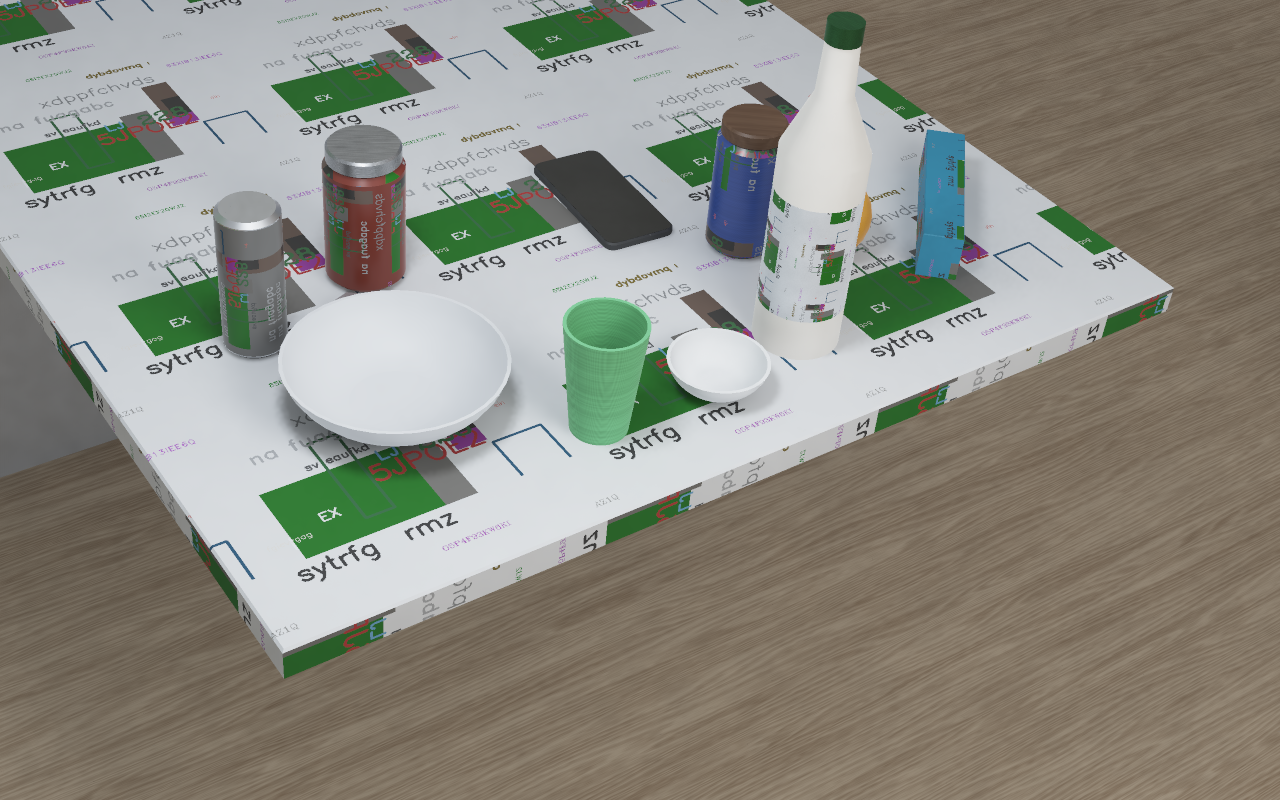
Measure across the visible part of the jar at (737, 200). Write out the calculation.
Actual size ~ 13.8 cm
Edges: (726, 255), (758, 104)
Size in the image = sqrt((758 - 726)**2 + (255 - 104)**2) = 154 px
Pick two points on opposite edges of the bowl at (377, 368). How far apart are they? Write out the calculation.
Actual size ~ 18.1 cm
Edges: (279, 368), (510, 368)
Size in the image = 510 - 279 = 231 px
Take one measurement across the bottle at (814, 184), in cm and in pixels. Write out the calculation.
Actual size ~ 7.4 cm
Edges: (773, 178), (865, 192)
Size in the image = sqrt((865 - 773)**2 + (192 - 178)**2) = 93 px
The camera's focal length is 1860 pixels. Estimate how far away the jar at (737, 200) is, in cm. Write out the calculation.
Distance from the camera = focal length * actual size / size in the image = 1860 * 13.8 / 154 = 166.7 cm
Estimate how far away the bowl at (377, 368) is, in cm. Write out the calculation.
Distance from the camera = focal length * actual size / size in the image = 1860 * 18.1 / 231 = 145.7 cm
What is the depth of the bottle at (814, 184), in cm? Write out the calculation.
Distance from the camera = focal length * actual size / size in the image = 1860 * 7.4 / 93 = 148.0 cm
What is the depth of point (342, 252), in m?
1.579
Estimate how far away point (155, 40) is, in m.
1.911
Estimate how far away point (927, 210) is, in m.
1.695
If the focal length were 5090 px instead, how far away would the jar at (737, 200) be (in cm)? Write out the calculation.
Distance from the camera = focal length * actual size / size in the image = 5090 * 13.8 / 154 = 456.1 cm
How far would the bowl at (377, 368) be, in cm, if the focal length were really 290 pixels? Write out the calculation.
Distance from the camera = focal length * actual size / size in the image = 290 * 18.1 / 231 = 22.7 cm
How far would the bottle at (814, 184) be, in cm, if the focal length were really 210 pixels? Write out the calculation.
Distance from the camera = focal length * actual size / size in the image = 210 * 7.4 / 93 = 16.7 cm
